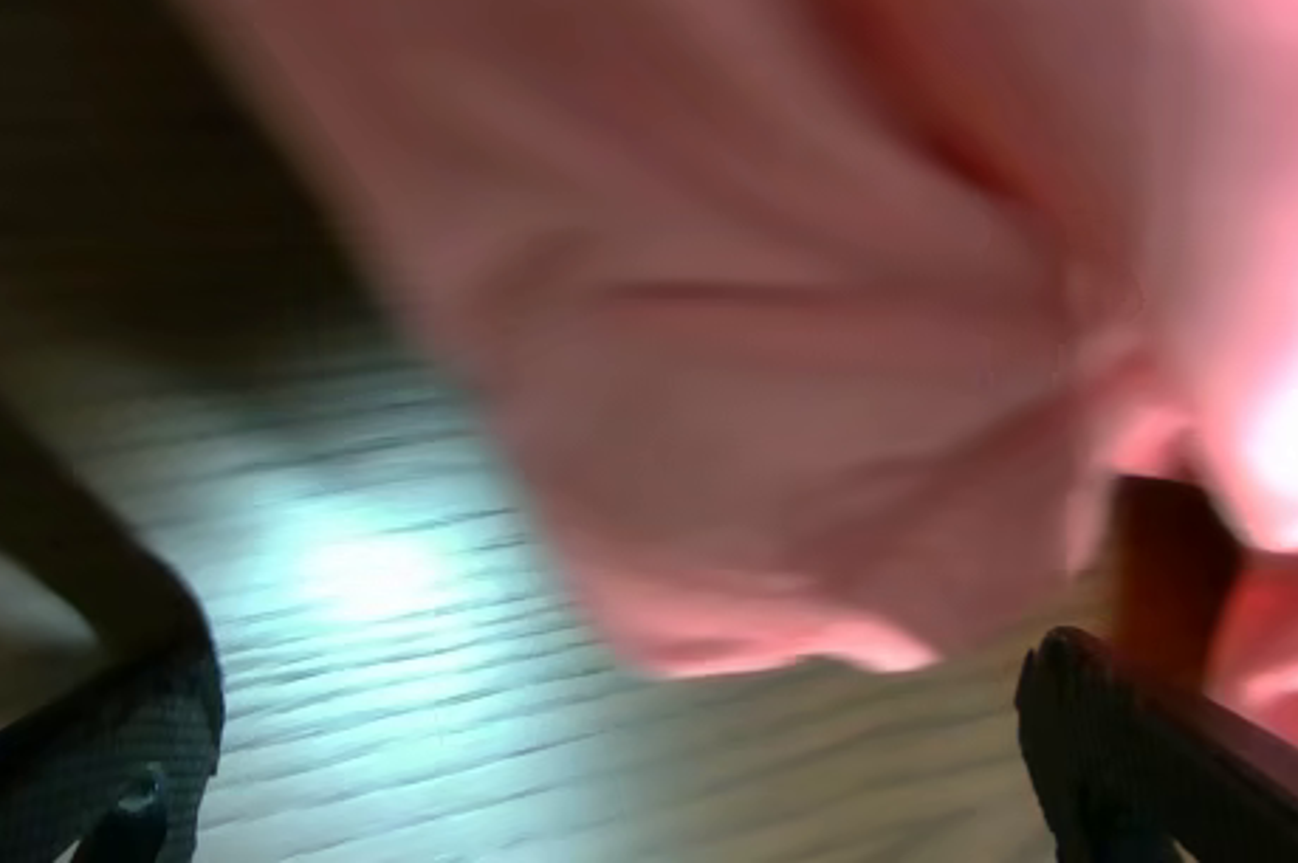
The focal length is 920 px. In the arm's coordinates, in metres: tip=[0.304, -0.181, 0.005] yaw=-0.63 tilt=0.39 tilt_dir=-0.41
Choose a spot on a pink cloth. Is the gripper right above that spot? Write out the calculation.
Pink cloth: at (926, 181)
Where the gripper would land: (566, 597)
Offset right in the image: about 0.039 m
Offset up in the image: about 0.048 m
Image right, in the arm's axes = (cos(yaw), sin(yaw)) = (cos(-0.63), sin(-0.63)) = (0.808, -0.589)
Image up, in the arm's axes = (-sin(yaw), cos(yaw)) = (0.589, 0.808)
Move = offset right * image right + offset up * image up = 0.039 * (0.808, -0.589) + 0.048 * (0.589, 0.808) = (0.060, 0.016) m
New position = tip + move = (0.304, -0.181) + (0.060, 0.016) = (0.364, -0.165) m
Length of the move = sqrt(0.060^2 + 0.016^2) = 0.062 m
Lined up (within 0.02 m)? 0.062 >= 0.02, so no
